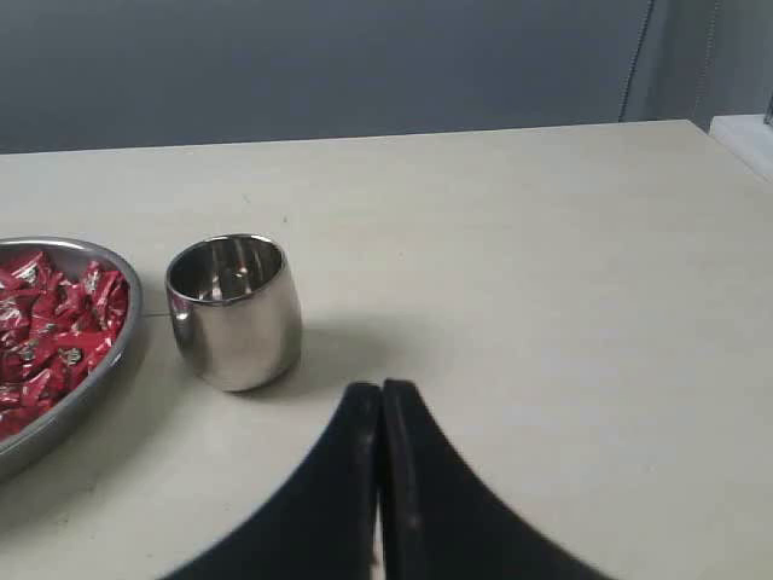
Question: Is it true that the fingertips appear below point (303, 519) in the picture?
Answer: no

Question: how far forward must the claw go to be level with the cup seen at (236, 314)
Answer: 18.7cm

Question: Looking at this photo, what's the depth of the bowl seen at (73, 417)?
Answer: 31.9cm

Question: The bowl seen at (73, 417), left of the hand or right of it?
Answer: left

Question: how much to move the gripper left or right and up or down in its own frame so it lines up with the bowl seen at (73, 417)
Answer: 16.3cm to the left / 11.6cm down

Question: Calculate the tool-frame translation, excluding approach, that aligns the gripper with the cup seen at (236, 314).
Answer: 7.6cm to the left / 6.4cm down

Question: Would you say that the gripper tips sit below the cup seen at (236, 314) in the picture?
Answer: yes

